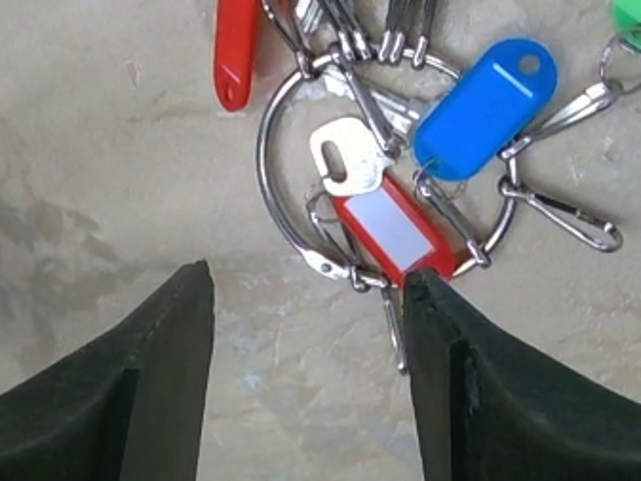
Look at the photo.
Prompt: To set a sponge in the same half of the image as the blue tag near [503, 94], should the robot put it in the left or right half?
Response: right

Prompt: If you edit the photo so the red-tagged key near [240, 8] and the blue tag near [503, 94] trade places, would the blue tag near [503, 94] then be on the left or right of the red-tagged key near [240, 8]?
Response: left

